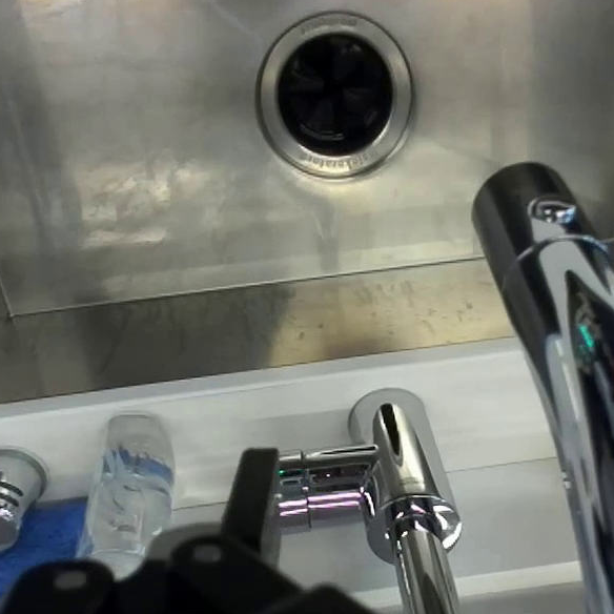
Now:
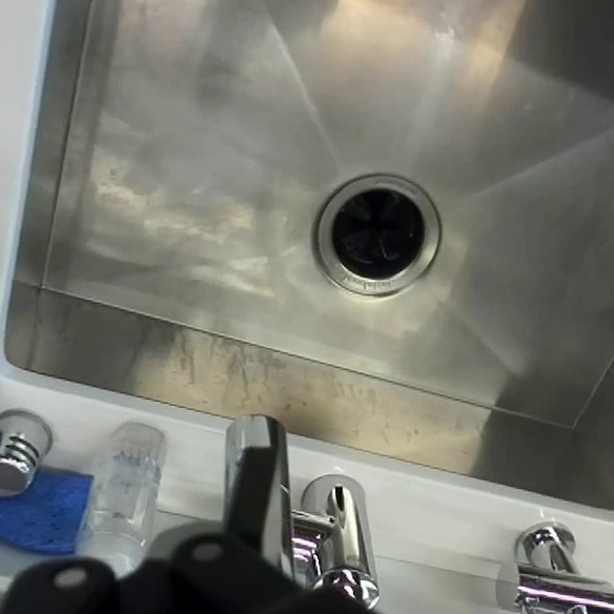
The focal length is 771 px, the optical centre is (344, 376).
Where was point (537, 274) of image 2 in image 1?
[550, 57]
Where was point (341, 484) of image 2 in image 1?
[387, 400]
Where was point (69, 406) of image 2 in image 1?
[48, 425]
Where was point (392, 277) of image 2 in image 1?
[376, 139]
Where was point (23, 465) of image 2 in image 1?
[5, 510]
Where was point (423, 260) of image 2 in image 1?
[401, 102]
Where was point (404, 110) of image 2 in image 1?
out of view
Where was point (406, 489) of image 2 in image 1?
[468, 376]
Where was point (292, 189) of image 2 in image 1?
[211, 87]
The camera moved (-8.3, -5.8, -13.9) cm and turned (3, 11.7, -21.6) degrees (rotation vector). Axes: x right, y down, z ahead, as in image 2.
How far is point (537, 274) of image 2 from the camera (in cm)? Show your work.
Same point in image 1: (550, 57)
Lens distortion: small
Corrected for the turn = (550, 57) rotated by (-3, -11.7, 21.6) degrees = (477, 179)
Parallax in y = 179 - 274 = -95 px
Pixels from centre = 179 - 376 = -197 px
Depth = (focal length × move down - pixels from centre × move ahead) / parallax = (771 × (-5.8) - (-197) × (-13.9)) / (-95) = (-4471.8 - 2738.3) / (-95) = -7210.1 / (-95) = 75.9 cm
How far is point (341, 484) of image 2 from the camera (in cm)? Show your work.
Same point in image 1: (387, 400)
Lens distortion: small
Corrected for the turn = (387, 400) rotated by (-3, -11.7, 21.6) degrees = (213, 425)
Parallax in x = 213 - 341 = -128 px
Pixels from centre = 213 - 344 = -131 px
Depth = (focal length × move right - pixels from centre × move ahead) / parallax = (771 × (-8.3) - (-131) × (-13.9)) / (-128) = (-6399.3 - 1820.9) / (-128) = -8220.2 / (-128) = 64.2 cm
